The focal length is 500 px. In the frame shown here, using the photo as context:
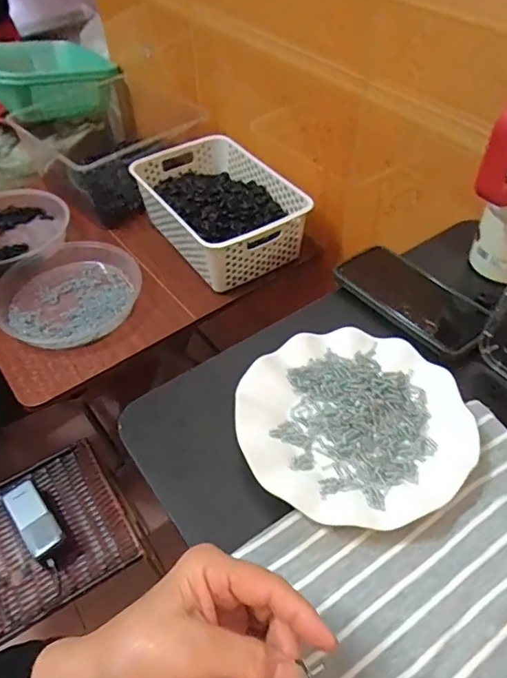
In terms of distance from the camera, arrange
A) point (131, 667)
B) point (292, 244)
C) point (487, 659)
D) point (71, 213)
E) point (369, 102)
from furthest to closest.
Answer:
point (71, 213) → point (292, 244) → point (369, 102) → point (487, 659) → point (131, 667)

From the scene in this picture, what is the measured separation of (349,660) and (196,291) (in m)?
0.669

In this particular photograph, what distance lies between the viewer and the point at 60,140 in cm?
133.2

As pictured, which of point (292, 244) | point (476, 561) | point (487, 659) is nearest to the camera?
point (487, 659)

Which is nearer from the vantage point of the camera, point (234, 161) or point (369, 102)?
point (369, 102)

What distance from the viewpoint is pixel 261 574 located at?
0.274m

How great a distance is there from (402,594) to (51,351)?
2.045 feet

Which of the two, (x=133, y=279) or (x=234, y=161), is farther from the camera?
(x=234, y=161)

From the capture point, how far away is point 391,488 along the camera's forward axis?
0.378 m

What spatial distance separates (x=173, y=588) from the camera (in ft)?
0.879

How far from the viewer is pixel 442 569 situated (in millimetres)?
350

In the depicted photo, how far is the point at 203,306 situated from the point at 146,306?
108mm

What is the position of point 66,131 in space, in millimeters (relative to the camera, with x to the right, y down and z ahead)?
(-479, -529, 1292)

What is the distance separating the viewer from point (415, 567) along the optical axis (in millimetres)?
352

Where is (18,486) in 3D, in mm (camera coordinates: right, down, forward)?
(-380, 239, 807)

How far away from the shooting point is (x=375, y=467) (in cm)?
39.3

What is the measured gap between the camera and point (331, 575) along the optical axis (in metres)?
0.350

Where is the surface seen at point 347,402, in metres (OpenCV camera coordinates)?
(0.080, 0.054, 0.429)

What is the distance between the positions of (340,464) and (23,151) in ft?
4.131

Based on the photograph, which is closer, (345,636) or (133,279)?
(345,636)

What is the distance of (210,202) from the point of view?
87.8 centimetres

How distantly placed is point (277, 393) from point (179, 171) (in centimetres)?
69.7

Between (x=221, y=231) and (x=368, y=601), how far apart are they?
0.647 metres
